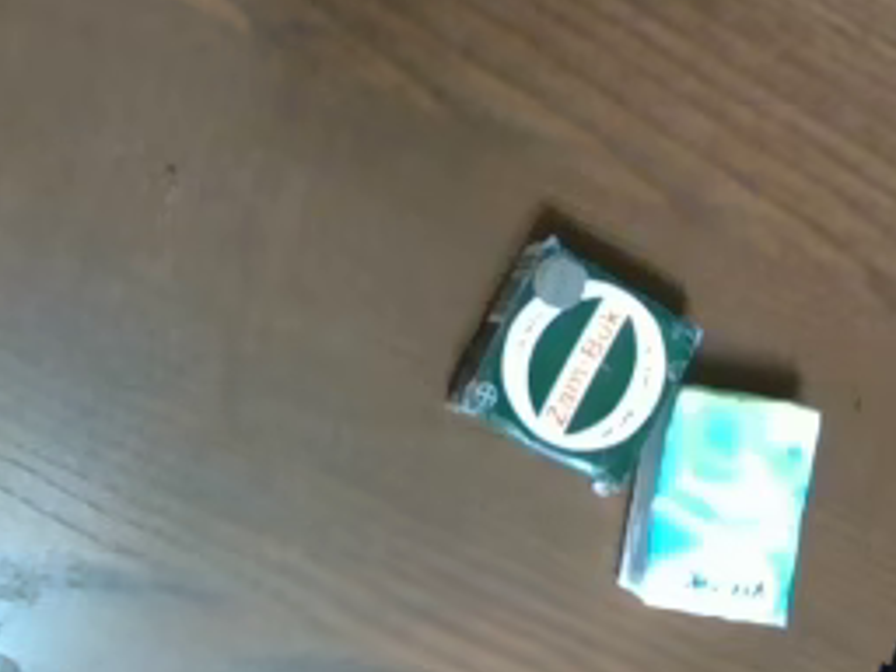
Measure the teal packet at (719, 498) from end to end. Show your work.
Actual size: about 7.3 cm
Endpoints: (701, 615), (735, 397)
Apparent size = sqrt((735 - 701)^2 + (615 - 397)^2) = 221 px
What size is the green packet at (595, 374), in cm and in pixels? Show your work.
Actual size: about 6.5 cm
Endpoints: (492, 315), (659, 411)
Apparent size = sqrt((659 - 492)^2 + (411 - 315)^2) = 193 px
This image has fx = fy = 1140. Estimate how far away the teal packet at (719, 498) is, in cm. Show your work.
Distance from the camera = focal length * actual size / apparent size = 1140 * 7.3 / 221 = 37.7 cm
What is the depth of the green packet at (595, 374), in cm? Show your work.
Distance from the camera = focal length * actual size / apparent size = 1140 * 6.5 / 193 = 38.4 cm
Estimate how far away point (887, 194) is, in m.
0.417
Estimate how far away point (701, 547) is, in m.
0.377
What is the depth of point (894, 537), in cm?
41.6
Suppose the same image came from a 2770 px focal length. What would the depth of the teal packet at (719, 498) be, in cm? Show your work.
Distance from the camera = focal length * actual size / apparent size = 2770 * 7.3 / 221 = 91.5 cm
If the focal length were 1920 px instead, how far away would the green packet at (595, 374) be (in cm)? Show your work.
Distance from the camera = focal length * actual size / apparent size = 1920 * 6.5 / 193 = 64.7 cm
